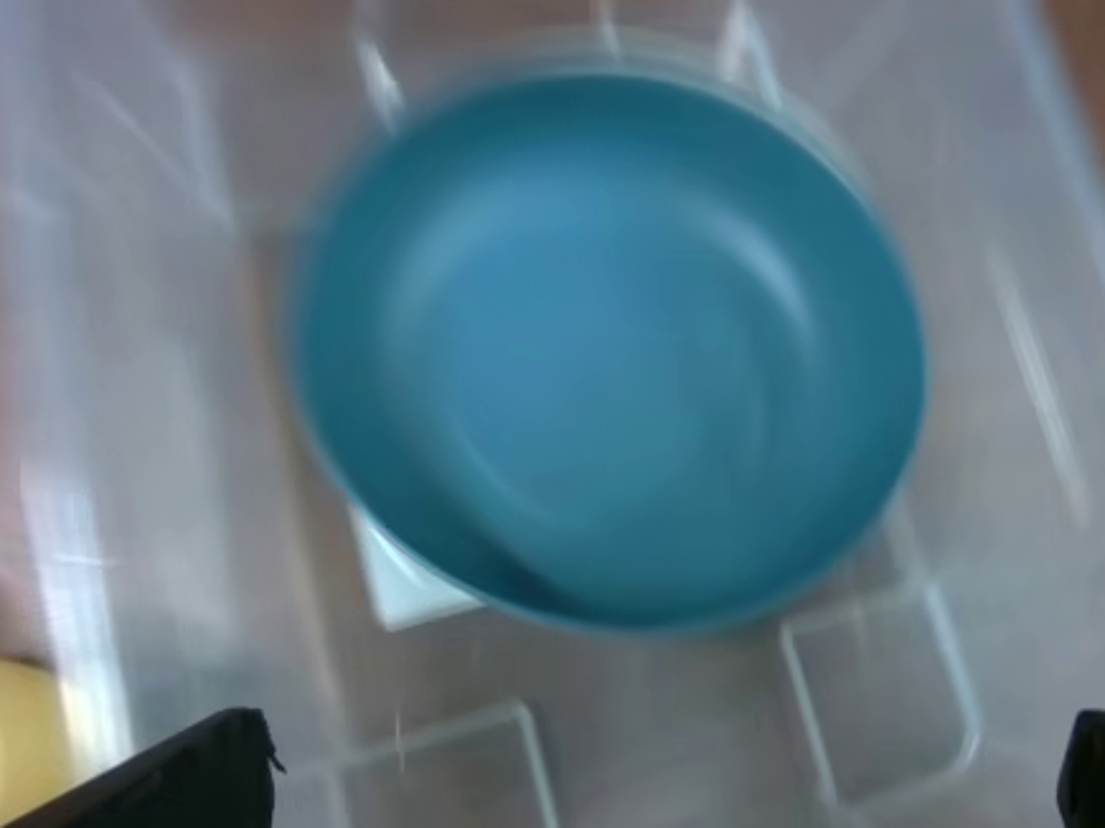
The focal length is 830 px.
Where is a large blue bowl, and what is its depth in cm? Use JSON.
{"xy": [605, 341], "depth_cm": 30.4}
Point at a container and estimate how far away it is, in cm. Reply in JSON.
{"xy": [798, 763], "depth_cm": 31.2}
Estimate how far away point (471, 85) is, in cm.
27.9
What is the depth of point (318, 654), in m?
0.29
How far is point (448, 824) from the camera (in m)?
0.28
